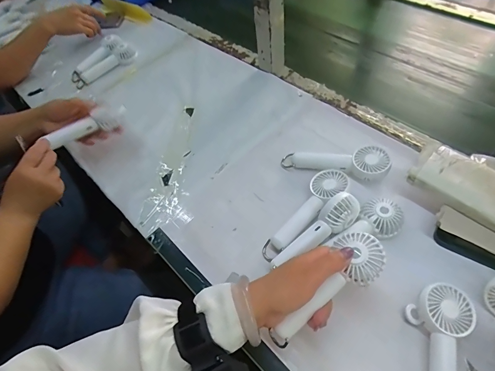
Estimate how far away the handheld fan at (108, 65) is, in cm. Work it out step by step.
Endpoints: (77, 87), (134, 49)
True size ≈ 16.1 cm
Size in the image = sqrt((134 - 77)^2 + (87 - 49)^2) = 69 px
Focal length ≈ 320 px
Distance = focal length * true size / size in the image = 320 * 16.1 / 69 = 74.7 cm
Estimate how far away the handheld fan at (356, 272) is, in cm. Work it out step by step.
Endpoints: (269, 333), (383, 248)
True size ≈ 15.5 cm
Size in the image = sqrt((383 - 269)^2 + (333 - 248)^2) = 142 px
Distance = focal length * true size / size in the image = 320 * 15.5 / 142 = 34.9 cm
